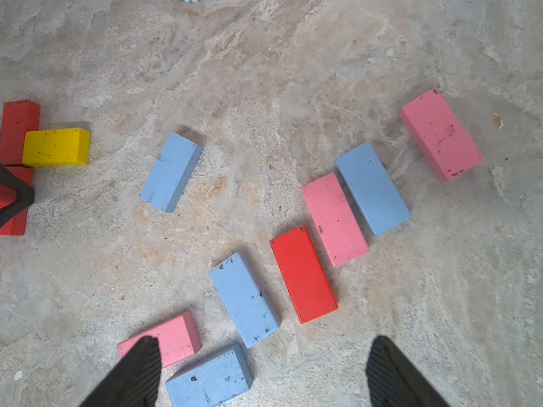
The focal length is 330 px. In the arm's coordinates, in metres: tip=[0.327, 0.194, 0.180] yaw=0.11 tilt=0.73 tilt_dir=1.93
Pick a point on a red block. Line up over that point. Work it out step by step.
Red block: pixel (298, 262)
Where the gripper would land: (307, 287)
Error right in the picture: about -0.005 m
Error up in the picture: about 0.016 m
Picture right, in the arm's axes = (cos(yaw), sin(yaw)) = (cos(0.11), sin(0.11)) = (0.994, 0.110)
Picture up, in the arm's axes = (-sin(yaw), cos(yaw)) = (-0.110, 0.994)
Move = error right * picture right + error up * picture up = -0.005 * (0.994, 0.110) + 0.016 * (-0.110, 0.994) = (-0.007, 0.015) m
Goal = tip + move = (0.327, 0.194) + (-0.007, 0.015) = (0.320, 0.209) m
Distance to move = sqrt((-0.007)^2 + 0.015^2) = 0.017 m
Lined up before moving (within 0.02 m)? 0.017 < 0.02, so yes
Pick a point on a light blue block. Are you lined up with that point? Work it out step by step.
Light blue block: pixel (205, 385)
Where the gripper would land: (307, 287)
Error right in the picture: about -0.077 m
Error up in the picture: about -0.067 m
Picture right, in the arm's axes = (cos(yaw), sin(yaw)) = (cos(0.11), sin(0.11)) = (0.994, 0.110)
Picture up, in the arm's axes = (-sin(yaw), cos(yaw)) = (-0.110, 0.994)
Move = error right * picture right + error up * picture up = -0.077 * (0.994, 0.110) + (-0.067) * (-0.110, 0.994) = (-0.069, -0.075) m
Goal = tip + move = (0.327, 0.194) + (-0.069, -0.075) = (0.258, 0.119) m
Distance to move = sqrt((-0.069)^2 + (-0.075)^2) = 0.102 m
Lined up (within 0.02 m)? 0.102 >= 0.02, so no
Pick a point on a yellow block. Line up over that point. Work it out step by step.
Yellow block: pixel (53, 147)
Where the gripper would land: (307, 287)
Error right in the picture: about -0.233 m
Error up in the picture: about 0.108 m
Picture right, in the arm's axes = (cos(yaw), sin(yaw)) = (cos(0.11), sin(0.11)) = (0.994, 0.110)
Picture up, in the arm's axes = (-sin(yaw), cos(yaw)) = (-0.110, 0.994)
Move = error right * picture right + error up * picture up = -0.233 * (0.994, 0.110) + 0.108 * (-0.110, 0.994) = (-0.243, 0.082) m
Goal = tip + move = (0.327, 0.194) + (-0.243, 0.082) = (0.084, 0.276) m
Distance to move = sqrt((-0.243)^2 + 0.082^2) = 0.256 m
Lined up before moving (within 0.02 m)? 0.256 >= 0.02, so no
